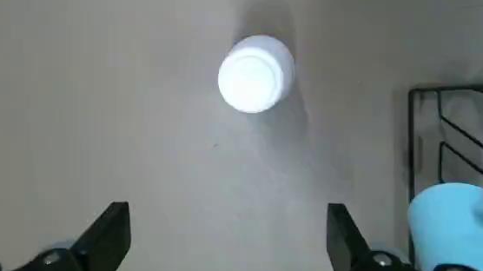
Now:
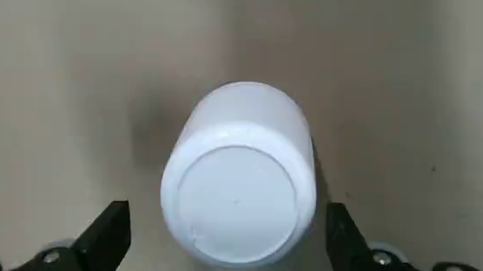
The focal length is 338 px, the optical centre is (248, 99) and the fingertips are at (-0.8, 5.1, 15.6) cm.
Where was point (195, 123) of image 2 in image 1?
[236, 48]
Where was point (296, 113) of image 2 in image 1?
[283, 46]
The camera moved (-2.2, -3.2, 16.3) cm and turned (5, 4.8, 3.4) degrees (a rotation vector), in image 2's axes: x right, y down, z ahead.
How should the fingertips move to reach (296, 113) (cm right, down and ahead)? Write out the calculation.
In image 1: (283, 46)
Lens distortion: small
With the camera's turn undone = (283, 46) rotated by (-5, -4.8, -3.4) degrees = (252, 75)
Shift in x = 252 − 296 = -44 px
Pixels from centre = 252 − 248 = 4 px
Depth = (focal length × move right − pixels from centre × move ahead) / shift = (338 × (-2.2) − 4 × 16.3) / (-44) = (-743.6 − 65.2) / (-44) = -808.8 / (-44) = 18.4 cm
Right of the camera = (x − centre x) × depth / focal length = (296 − 248) × 18.4 / 338 = 2.6 cm
Down from the camera = (y − centre y) × depth / focal length = (113 − 99) × 18.4 / 338 = 0.8 cm
From the fingertips = (right, down, depth) − fingertips = (2.6, 0.8, 18.4) − (-0.8, 5.1, 15.6) = (3.4, -4.3, 2.8) cm
Would the fingertips close on that exact spot? no
